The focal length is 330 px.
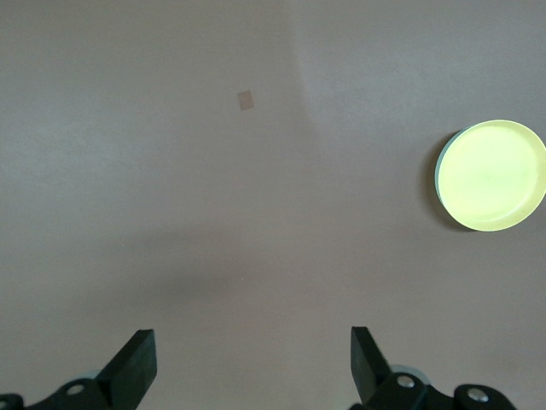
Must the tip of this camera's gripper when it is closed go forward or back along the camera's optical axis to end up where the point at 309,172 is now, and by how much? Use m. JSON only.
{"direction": "forward", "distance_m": 0.420}

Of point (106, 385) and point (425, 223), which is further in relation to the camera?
point (425, 223)

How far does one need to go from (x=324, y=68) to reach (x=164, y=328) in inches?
21.95

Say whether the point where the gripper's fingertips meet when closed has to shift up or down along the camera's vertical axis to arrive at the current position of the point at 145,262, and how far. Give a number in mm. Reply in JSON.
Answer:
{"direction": "down", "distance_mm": 38}

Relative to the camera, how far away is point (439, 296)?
2.028ft

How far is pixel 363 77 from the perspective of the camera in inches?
22.00

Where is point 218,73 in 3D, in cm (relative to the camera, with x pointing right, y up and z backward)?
(-9.6, 23.0, -55.9)

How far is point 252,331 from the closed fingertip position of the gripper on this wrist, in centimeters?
49.9

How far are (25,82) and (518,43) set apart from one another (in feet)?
2.750

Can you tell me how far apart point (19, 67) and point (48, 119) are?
95 millimetres

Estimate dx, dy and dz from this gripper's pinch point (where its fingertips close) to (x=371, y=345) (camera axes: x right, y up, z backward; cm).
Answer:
(4.8, 0.9, 3.6)

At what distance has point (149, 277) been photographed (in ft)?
2.022

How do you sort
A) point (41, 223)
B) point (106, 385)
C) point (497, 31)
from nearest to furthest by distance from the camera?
1. point (106, 385)
2. point (497, 31)
3. point (41, 223)

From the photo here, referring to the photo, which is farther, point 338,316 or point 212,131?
point 338,316

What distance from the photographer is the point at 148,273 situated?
615 millimetres

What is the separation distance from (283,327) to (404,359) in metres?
0.245

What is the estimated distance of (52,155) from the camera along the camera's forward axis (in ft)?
1.910

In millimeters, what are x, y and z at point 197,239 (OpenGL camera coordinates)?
(-143, -56, -604)

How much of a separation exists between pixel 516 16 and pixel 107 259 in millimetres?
822

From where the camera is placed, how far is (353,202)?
592 millimetres

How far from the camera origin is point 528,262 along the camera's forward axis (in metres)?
0.607

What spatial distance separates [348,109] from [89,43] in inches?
17.86

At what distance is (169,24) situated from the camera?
547mm

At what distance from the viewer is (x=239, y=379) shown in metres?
0.648

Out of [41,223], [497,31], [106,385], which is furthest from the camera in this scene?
[41,223]

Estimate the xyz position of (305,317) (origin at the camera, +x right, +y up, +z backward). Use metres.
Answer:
(0.057, -0.206, -0.626)
